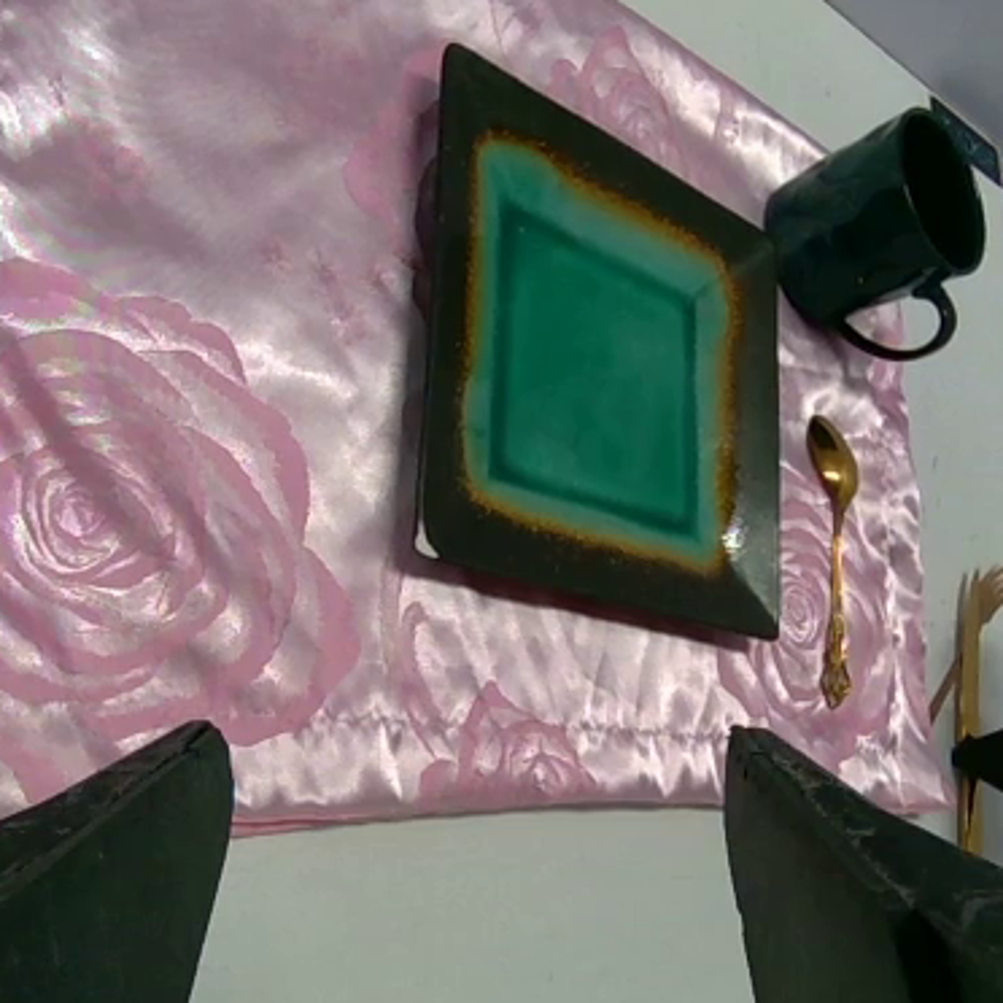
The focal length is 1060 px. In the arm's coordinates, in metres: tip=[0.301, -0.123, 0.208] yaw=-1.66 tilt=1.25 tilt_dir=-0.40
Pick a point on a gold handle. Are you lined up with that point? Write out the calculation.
Gold handle: at (834, 680)
Where the gripper would land if lowered vertically: (21, 818)
Offset right in the picture ≈ 0.393 m
Offset up in the picture ≈ 0.089 m
Picture right, in the arm's axes = (cos(yaw), sin(yaw)) = (cos(-1.66), sin(-1.66)) = (-0.089, -0.996)
Picture up, in the arm's axes = (-sin(yaw), cos(yaw)) = (0.996, -0.089)
Move = offset right × picture right + offset up × picture up = 0.393 × (-0.089, -0.996) + 0.089 × (0.996, -0.089) = (0.054, -0.399) m
Goal = tip + move = (0.301, -0.123) + (0.054, -0.399) = (0.355, -0.522) m
Length of the move = √(0.054² + (-0.399)²) = 0.403 m
Lined up (within 0.02 m)? 0.403 ≥ 0.02, so no
